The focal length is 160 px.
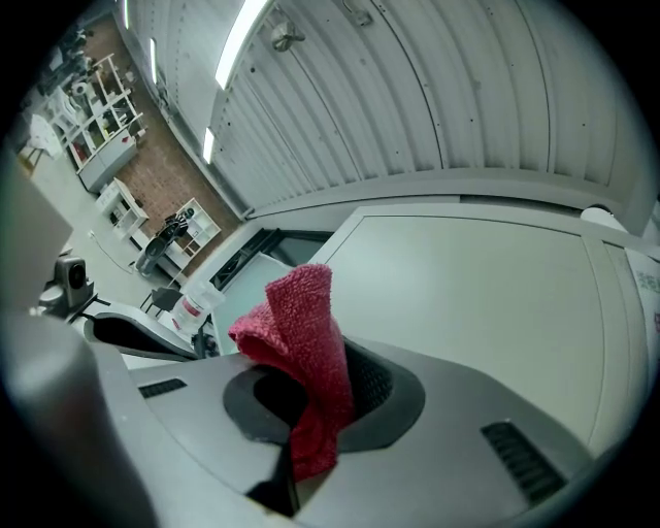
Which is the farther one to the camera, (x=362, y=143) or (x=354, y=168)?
(x=354, y=168)

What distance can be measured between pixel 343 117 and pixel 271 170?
1553 millimetres

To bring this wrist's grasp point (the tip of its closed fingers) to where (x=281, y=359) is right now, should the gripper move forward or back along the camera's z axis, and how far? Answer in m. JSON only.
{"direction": "back", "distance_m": 0.048}

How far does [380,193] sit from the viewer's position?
3.719 ft

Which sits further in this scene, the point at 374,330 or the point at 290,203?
the point at 290,203

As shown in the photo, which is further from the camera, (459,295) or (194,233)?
(194,233)

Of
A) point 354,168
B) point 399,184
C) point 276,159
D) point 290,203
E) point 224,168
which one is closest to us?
point 399,184

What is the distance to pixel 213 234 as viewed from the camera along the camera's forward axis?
12.022 feet

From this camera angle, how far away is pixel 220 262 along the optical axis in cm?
314.3

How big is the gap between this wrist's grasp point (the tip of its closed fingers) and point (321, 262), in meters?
0.107

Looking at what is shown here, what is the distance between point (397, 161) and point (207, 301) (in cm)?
194.5

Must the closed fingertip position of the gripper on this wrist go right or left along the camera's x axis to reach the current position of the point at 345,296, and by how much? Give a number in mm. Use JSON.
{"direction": "right", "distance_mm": 23}

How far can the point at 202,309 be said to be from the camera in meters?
1.066

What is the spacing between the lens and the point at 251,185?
2959mm

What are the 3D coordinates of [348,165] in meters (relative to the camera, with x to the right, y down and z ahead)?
(0.179, -0.912, 1.340)

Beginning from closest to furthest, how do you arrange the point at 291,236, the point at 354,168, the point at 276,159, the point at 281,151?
the point at 354,168
the point at 281,151
the point at 276,159
the point at 291,236

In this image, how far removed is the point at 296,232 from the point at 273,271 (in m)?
0.784

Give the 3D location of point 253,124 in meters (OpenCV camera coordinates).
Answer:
(-0.991, -1.794, 1.522)

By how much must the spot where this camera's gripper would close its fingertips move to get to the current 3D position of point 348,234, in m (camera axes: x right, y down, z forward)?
(0.034, -0.091, 0.110)

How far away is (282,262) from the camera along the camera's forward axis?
2.140m

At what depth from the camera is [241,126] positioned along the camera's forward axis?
64.63 inches

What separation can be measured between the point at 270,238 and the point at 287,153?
1604 mm

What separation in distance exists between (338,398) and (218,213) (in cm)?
492.1

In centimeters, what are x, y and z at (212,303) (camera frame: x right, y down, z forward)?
(-102.4, 37.2, 116.8)

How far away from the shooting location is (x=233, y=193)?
3745 mm

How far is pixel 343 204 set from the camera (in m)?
1.393

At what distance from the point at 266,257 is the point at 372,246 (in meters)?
2.512
